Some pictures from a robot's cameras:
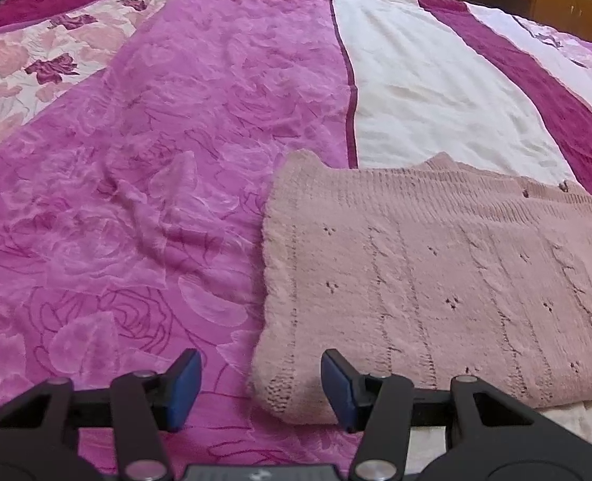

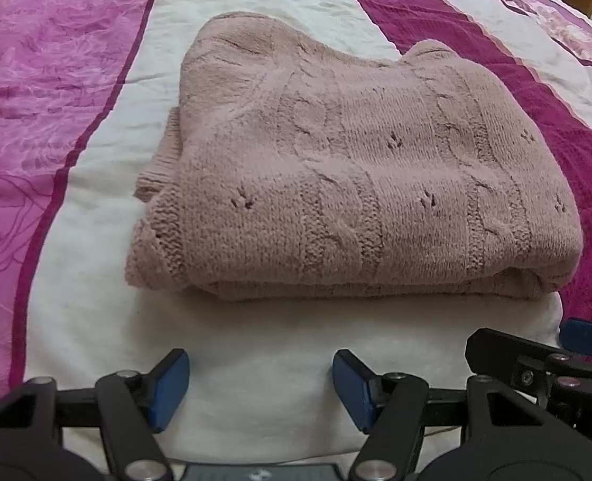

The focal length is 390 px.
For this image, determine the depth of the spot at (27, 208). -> 17.7cm
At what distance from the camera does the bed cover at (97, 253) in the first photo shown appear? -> 24.6cm
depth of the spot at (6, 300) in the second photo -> 14.3cm
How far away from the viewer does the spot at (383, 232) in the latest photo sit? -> 14.7cm
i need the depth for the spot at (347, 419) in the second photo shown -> 14.6cm
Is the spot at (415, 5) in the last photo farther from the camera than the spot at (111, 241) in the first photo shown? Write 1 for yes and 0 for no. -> 1
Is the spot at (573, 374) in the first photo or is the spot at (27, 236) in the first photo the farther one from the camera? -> the spot at (27, 236) in the first photo
